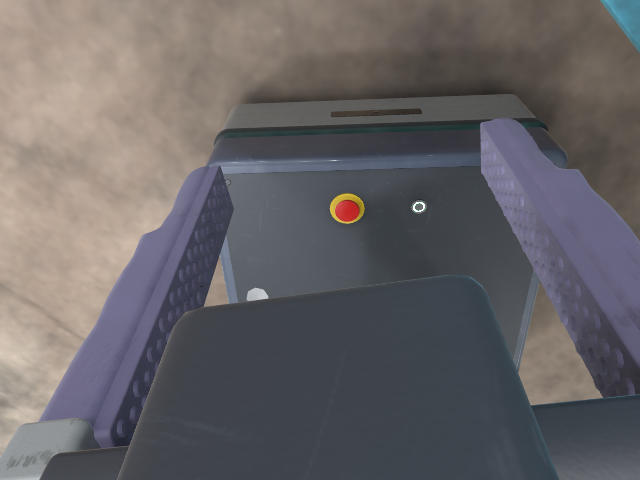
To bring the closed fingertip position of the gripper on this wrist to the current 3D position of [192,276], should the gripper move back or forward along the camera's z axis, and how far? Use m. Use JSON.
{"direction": "back", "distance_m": 0.037}

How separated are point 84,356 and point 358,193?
2.039 ft

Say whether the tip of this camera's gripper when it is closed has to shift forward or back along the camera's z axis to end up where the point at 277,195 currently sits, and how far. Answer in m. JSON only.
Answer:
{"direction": "forward", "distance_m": 0.545}

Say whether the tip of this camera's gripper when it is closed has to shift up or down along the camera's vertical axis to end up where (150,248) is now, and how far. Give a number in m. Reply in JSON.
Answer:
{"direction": "down", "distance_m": 0.025}

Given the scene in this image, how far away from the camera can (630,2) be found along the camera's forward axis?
1.839 ft

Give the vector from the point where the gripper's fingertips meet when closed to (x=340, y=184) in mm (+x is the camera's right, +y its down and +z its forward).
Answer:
(18, -51, 534)

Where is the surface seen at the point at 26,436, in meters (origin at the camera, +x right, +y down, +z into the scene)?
(-0.046, 0.031, 0.082)

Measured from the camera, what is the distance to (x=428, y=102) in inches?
32.93

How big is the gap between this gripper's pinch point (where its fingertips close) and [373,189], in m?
0.542

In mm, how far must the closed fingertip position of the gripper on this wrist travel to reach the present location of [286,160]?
529

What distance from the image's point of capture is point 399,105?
83.1cm

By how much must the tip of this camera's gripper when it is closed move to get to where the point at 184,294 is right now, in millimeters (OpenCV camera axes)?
(-41, 36, -46)

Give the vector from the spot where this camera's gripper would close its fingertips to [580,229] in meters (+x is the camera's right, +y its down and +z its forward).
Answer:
(0.042, 0.021, -0.064)

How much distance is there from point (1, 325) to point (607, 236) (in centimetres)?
138.6

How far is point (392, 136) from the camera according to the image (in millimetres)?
730

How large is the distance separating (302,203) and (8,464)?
2.119 ft

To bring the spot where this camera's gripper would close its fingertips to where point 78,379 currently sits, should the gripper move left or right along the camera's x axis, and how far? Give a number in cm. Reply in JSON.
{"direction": "left", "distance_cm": 5.3}

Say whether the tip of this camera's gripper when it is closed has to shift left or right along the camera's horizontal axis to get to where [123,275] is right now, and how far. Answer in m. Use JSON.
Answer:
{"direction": "left", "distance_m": 0.055}

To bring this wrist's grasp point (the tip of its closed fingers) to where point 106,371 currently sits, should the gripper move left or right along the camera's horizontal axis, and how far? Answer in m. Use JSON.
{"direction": "left", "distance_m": 0.048}

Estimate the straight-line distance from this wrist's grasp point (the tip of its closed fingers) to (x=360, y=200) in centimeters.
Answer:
54.7
